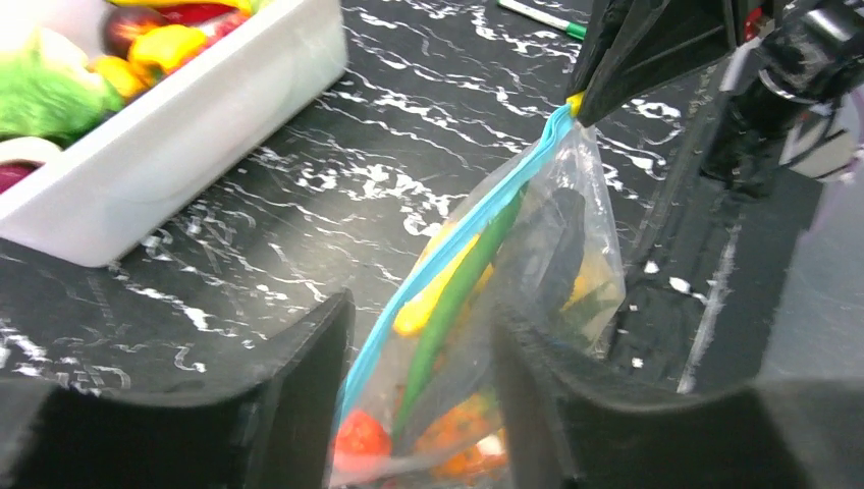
Prompt: Work out how far the teal zipper near (520, 175) is from the camera's viewpoint.
a) 0.142 m b) 0.086 m c) 0.051 m d) 0.236 m
Response: d

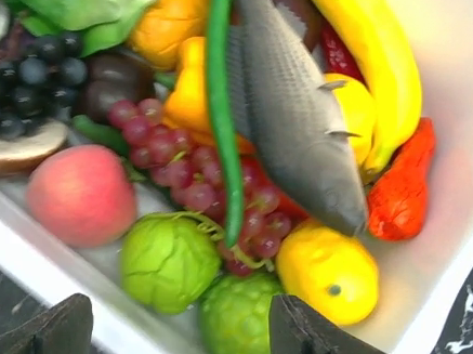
Prompt: Work out how far the yellow fruit near (327, 265) is from the camera's viewpoint.
a) 0.264 m b) 0.171 m
Response: a

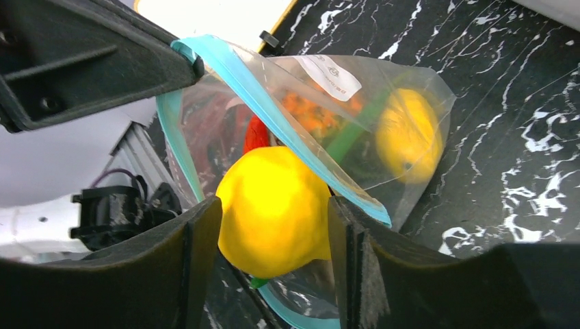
Prompt: Work out how far the yellow fruit near (272, 193) is from the camera's viewpoint.
a) 0.103 m b) 0.071 m c) 0.151 m
Response: c

